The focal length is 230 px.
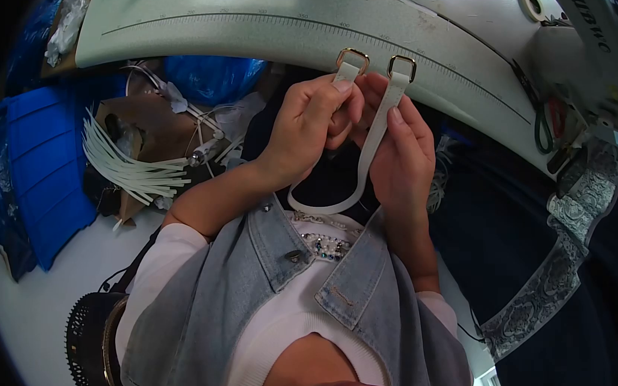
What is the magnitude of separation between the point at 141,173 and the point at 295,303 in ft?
2.56

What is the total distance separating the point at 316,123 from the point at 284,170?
5.1cm

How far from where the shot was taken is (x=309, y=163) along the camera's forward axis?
18.9 centimetres

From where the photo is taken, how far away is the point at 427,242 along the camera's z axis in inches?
10.96

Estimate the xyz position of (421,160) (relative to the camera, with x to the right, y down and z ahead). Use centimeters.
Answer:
(9.9, -3.0, 18.4)

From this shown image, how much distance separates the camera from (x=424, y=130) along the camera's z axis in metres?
0.19

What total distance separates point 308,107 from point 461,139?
826mm

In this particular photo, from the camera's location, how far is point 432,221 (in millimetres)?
1024

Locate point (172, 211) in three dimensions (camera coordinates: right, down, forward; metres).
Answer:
(-0.197, 0.024, 0.287)

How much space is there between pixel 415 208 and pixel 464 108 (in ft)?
0.57

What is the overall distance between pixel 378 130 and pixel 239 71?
759 mm

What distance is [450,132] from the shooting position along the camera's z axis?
2.332ft

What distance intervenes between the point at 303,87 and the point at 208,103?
0.90 metres

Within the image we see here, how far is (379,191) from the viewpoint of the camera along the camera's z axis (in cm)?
23.6

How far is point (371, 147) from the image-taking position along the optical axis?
223 mm

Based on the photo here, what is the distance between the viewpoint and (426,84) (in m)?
0.24

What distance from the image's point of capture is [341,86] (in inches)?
6.52

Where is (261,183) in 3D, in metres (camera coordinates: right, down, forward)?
(-0.045, -0.009, 0.215)
